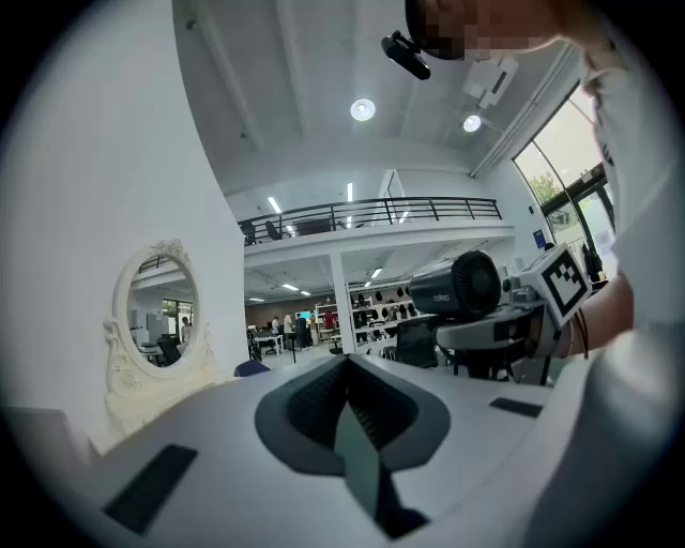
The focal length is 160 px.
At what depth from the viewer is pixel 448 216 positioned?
3546 mm

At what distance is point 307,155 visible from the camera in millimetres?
3535

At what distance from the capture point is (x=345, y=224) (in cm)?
341.4

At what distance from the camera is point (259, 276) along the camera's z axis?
13.159ft

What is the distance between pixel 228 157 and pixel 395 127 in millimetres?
4395

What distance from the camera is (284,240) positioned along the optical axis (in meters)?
3.156

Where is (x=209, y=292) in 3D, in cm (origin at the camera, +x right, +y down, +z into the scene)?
(-88.6, 11.9, 88.9)

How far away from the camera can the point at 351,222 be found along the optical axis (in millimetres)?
3476

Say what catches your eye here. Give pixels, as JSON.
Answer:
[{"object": "hair dryer", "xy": [460, 286]}]

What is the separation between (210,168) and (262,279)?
3719 millimetres

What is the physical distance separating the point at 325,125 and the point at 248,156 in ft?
6.889

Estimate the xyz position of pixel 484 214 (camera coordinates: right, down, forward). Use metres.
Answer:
(3.968, -1.696, 3.528)

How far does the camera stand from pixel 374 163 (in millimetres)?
3701

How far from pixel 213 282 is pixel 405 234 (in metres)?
3.302

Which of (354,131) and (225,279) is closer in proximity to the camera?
(225,279)

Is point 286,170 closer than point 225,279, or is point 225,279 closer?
point 225,279

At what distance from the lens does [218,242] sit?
1048 mm
